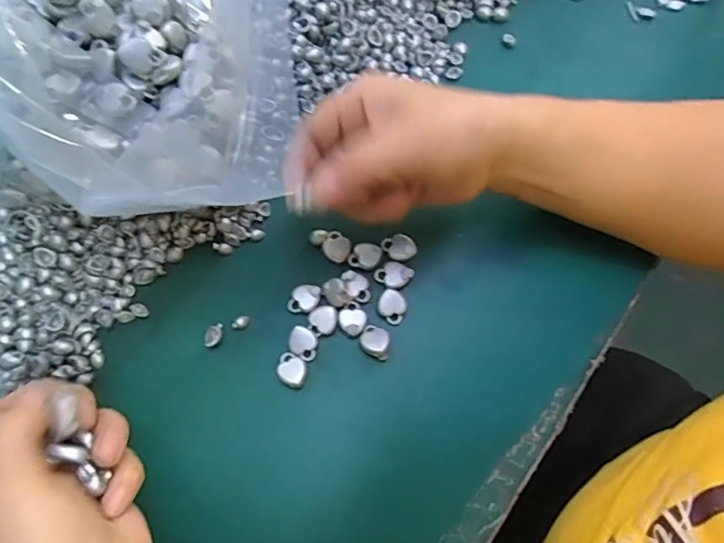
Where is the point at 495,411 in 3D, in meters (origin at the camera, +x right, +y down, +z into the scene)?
(0.074, 0.077, 0.297)

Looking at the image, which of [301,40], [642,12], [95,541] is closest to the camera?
[95,541]

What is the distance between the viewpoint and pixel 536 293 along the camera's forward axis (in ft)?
1.06

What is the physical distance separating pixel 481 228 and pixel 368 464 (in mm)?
156

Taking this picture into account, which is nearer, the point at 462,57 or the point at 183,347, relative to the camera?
the point at 183,347

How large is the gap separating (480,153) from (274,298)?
0.14 metres

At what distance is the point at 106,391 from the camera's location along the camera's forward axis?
28.9cm

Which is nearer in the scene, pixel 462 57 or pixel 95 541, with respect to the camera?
pixel 95 541

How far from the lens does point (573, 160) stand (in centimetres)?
27.7

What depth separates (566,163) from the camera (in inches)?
10.93

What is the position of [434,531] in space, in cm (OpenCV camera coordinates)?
(3.7, 13.6, 27.7)

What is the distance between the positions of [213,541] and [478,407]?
158 mm

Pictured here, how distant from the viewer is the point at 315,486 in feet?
0.94

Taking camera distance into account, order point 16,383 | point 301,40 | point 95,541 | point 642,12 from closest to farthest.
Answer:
point 95,541, point 16,383, point 301,40, point 642,12

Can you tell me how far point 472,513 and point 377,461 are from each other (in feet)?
0.18

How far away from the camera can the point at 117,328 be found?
303mm

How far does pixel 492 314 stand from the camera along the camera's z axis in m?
0.32

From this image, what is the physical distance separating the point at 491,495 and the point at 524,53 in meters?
0.29

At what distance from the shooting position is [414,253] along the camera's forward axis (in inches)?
12.60

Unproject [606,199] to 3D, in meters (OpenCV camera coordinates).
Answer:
(0.129, -0.038, 0.291)

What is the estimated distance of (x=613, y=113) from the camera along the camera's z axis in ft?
0.92

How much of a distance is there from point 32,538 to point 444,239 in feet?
0.83
